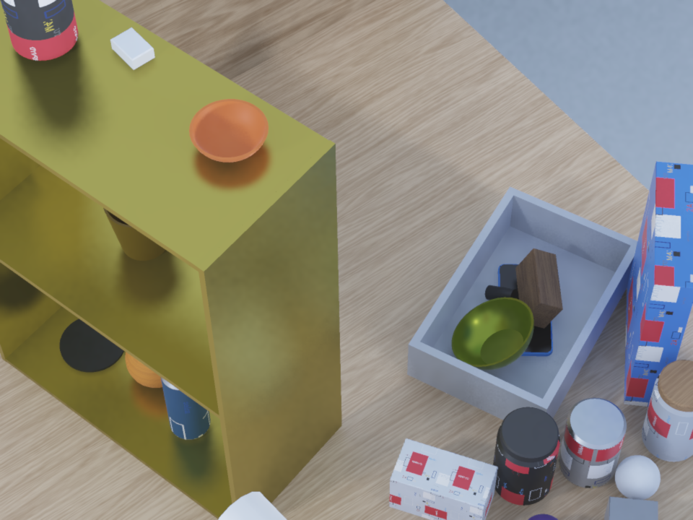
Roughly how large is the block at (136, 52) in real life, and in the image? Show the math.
Physical size ≈ 4.4 cm
Opposite edges: (118, 35), (146, 62)
Size in pixels = √((146 - 118)² + (62 - 35)²) = 39 px
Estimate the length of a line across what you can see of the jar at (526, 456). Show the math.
Physical size ≈ 7.6 cm
Opposite edges: (495, 450), (556, 462)
Size in pixels = √((556 - 495)² + (462 - 450)²) = 62 px
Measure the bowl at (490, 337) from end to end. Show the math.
Physical size ≈ 10.5 cm
Opposite edges: (477, 367), (510, 297)
Size in pixels = √((510 - 477)² + (367 - 297)²) = 77 px
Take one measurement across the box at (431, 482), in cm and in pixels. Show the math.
Physical size ≈ 12.5 cm
Opposite edges: (394, 471), (491, 501)
Size in pixels = √((491 - 394)² + (501 - 471)²) = 102 px
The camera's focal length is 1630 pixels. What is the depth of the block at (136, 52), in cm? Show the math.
Distance = focal length × physical size / size in pixels = 1630 × 4.4 / 39 = 183.9 cm
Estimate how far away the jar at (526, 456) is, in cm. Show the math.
Distance = focal length × physical size / size in pixels = 1630 × 7.6 / 62 = 199.8 cm
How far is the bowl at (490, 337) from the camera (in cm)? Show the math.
Distance = focal length × physical size / size in pixels = 1630 × 10.5 / 77 = 222.3 cm
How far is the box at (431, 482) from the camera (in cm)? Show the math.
Distance = focal length × physical size / size in pixels = 1630 × 12.5 / 102 = 199.8 cm
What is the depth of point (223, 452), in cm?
211.4
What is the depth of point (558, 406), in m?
2.149
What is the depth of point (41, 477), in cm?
210.3
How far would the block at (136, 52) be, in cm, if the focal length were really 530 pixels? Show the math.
Distance = focal length × physical size / size in pixels = 530 × 4.4 / 39 = 59.8 cm
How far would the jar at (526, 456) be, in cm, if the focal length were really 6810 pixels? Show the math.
Distance = focal length × physical size / size in pixels = 6810 × 7.6 / 62 = 834.8 cm
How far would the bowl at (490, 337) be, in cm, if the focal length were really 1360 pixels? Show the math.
Distance = focal length × physical size / size in pixels = 1360 × 10.5 / 77 = 185.5 cm
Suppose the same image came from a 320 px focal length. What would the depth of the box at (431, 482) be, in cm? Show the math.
Distance = focal length × physical size / size in pixels = 320 × 12.5 / 102 = 39.2 cm
